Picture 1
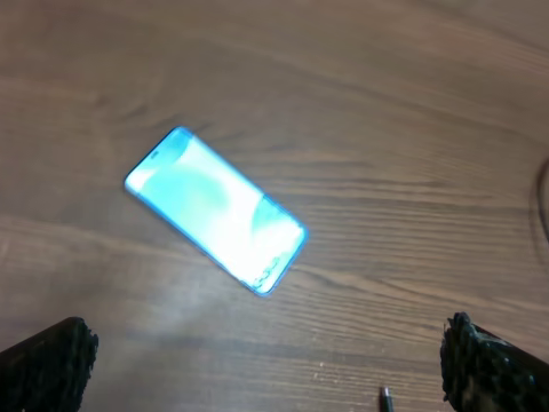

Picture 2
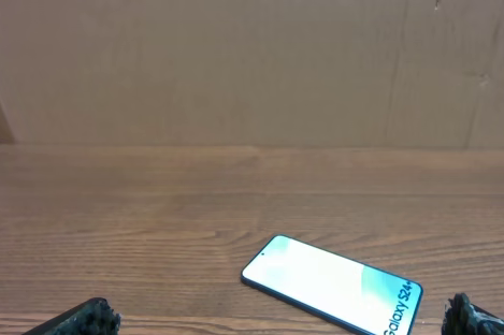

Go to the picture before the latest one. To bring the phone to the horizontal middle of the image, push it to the right.
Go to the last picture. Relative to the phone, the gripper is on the left.
